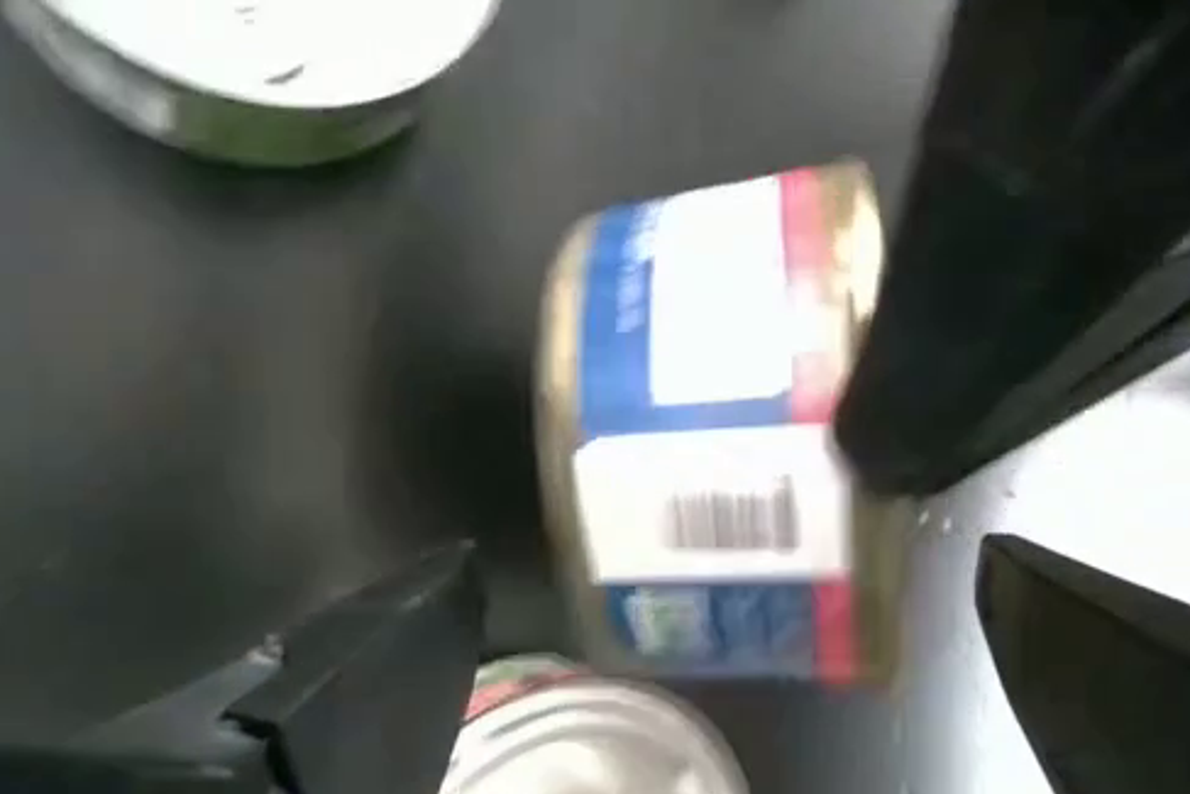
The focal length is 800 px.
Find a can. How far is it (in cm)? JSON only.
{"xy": [729, 546], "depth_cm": 10.0}
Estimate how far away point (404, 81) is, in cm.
14.1
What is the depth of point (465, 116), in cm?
18.0
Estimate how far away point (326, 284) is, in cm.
16.2
